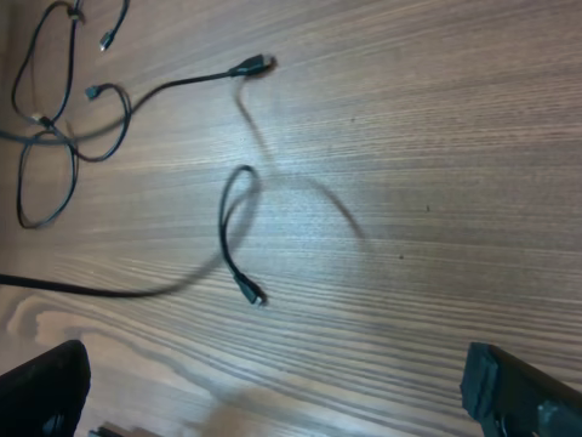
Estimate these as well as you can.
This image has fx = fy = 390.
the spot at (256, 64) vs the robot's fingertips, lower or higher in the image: higher
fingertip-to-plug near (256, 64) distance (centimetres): 41.3
